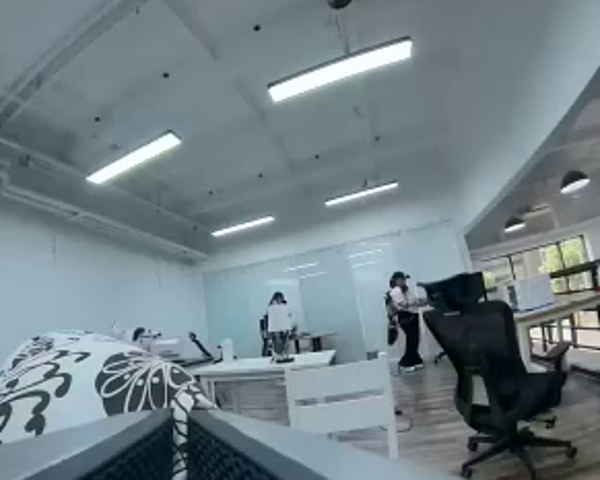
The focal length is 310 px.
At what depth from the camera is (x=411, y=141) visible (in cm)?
578.4

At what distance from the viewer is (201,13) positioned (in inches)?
93.87

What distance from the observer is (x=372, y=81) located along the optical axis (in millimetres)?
4030

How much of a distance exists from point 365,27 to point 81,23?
2.791 m

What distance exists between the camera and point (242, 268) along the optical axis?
6.649 metres

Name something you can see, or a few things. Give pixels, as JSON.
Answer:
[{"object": "chair", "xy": [337, 398]}, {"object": "fabric", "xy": [79, 378]}]

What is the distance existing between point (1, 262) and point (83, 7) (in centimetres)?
297.0

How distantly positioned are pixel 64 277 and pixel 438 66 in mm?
5787

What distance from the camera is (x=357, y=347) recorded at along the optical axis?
6137mm

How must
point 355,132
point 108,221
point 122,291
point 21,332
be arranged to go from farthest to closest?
point 355,132 → point 122,291 → point 108,221 → point 21,332

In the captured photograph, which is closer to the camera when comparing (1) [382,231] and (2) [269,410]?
(2) [269,410]

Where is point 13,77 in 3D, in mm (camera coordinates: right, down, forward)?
(-2452, -1595, 1832)

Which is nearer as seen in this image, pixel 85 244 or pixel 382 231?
pixel 85 244

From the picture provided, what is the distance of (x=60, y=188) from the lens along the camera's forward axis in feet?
11.305

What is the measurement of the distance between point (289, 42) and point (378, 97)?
1.786 m

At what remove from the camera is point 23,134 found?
270.7cm

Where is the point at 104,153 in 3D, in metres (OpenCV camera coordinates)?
(-2.701, -1.303, 3.736)

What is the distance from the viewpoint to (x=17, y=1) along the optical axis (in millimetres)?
1328
